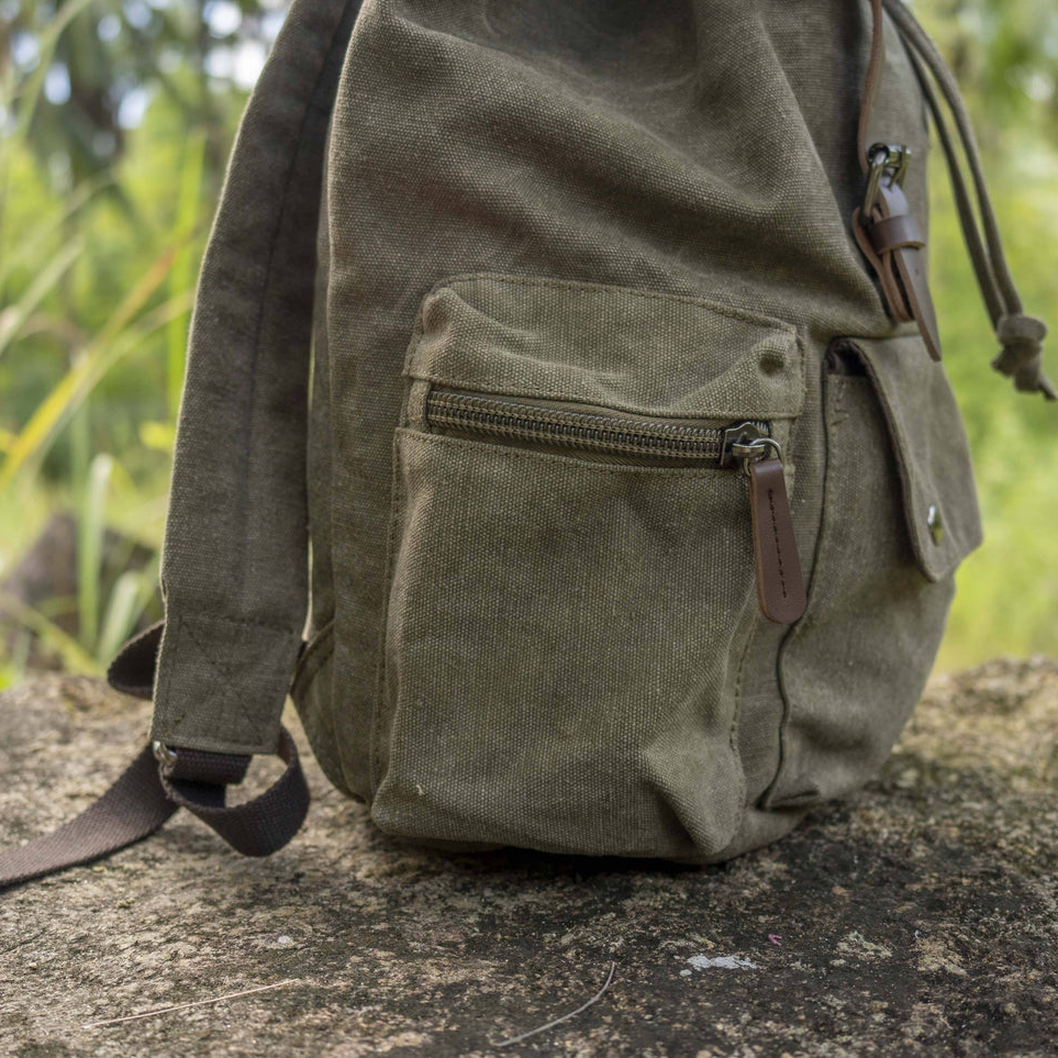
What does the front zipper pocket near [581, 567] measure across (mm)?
140
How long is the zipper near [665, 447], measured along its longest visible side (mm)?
134
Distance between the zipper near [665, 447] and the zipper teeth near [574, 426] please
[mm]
32
